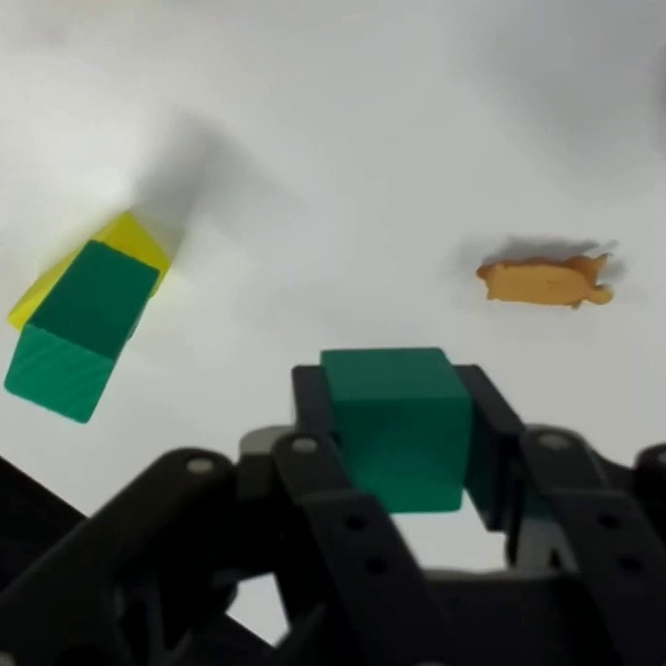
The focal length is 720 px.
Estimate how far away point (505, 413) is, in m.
0.141
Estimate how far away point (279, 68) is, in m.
0.253
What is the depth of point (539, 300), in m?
0.273
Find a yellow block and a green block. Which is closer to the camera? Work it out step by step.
Yellow block: at (123, 234), depth ≈ 28.1 cm
Green block: at (400, 398), depth ≈ 14.5 cm
Depths: 14.5 < 28.1
Closer: green block
